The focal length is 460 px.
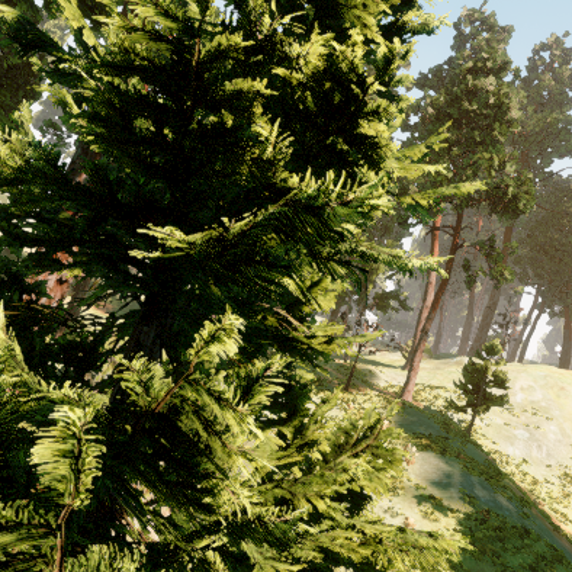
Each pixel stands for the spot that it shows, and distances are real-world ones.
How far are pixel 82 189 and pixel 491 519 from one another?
63.2 ft

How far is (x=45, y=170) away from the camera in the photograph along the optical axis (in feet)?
10.6

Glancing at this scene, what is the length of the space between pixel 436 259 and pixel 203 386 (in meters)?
1.78

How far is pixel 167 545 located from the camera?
3.64 m

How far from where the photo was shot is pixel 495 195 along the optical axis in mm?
30496

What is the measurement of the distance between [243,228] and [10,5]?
118 ft

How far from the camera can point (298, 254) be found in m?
4.16

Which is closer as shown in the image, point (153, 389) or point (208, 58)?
point (153, 389)

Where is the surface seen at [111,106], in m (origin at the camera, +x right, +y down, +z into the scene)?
(-1.19, -1.22, 3.02)

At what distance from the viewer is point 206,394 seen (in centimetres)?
259

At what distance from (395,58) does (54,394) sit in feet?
10.2

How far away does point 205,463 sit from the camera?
11.5 feet

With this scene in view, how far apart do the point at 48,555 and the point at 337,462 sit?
5632 mm

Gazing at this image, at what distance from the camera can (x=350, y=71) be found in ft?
10.7

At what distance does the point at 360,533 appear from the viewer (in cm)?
611

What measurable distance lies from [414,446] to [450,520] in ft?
10.8

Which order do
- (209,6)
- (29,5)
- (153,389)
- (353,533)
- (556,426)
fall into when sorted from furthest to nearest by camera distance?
(556,426) → (29,5) → (353,533) → (209,6) → (153,389)

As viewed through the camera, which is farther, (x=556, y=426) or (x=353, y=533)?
(x=556, y=426)

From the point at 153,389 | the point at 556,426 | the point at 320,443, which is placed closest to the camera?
the point at 153,389

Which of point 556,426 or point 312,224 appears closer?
point 312,224

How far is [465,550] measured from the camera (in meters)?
15.7

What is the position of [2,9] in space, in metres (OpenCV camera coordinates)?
(-3.11, -3.03, 4.77)

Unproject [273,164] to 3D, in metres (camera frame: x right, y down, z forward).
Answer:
(-0.09, -0.84, 3.15)
